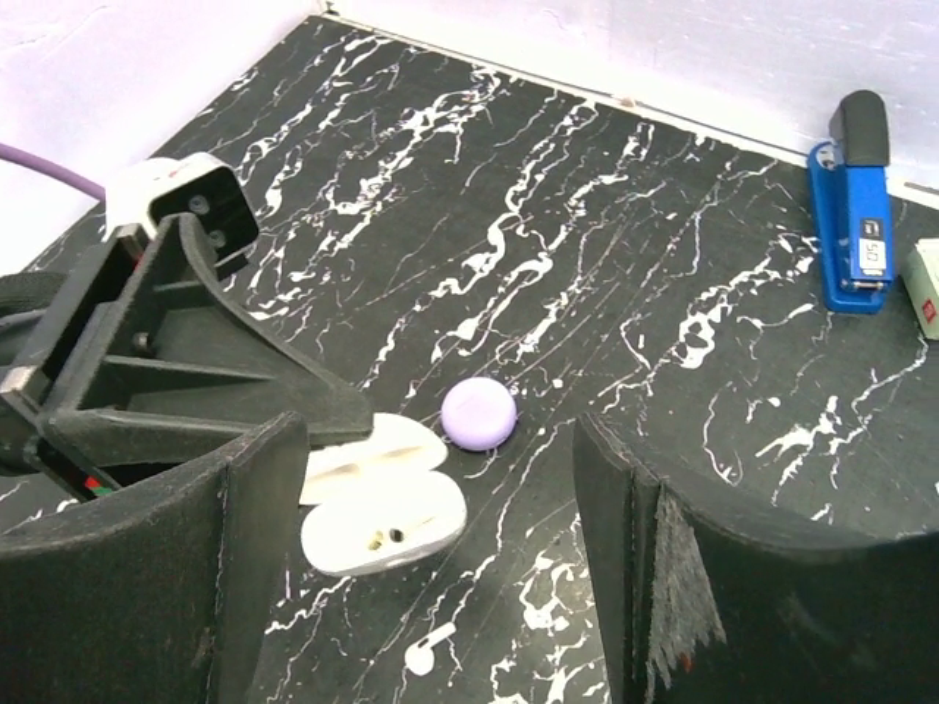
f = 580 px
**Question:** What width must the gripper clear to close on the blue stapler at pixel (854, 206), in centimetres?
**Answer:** About 5.6 centimetres.

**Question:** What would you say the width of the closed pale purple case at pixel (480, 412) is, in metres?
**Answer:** 0.051 metres wide.

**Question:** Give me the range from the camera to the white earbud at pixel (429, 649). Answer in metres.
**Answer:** Its depth is about 0.329 metres.

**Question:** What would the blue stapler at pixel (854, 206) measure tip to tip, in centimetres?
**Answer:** It's about 15.1 centimetres long.

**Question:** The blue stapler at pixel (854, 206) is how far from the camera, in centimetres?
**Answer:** Around 36.8 centimetres.

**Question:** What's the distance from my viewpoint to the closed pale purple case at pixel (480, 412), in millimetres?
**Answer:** Looks like 372 millimetres.

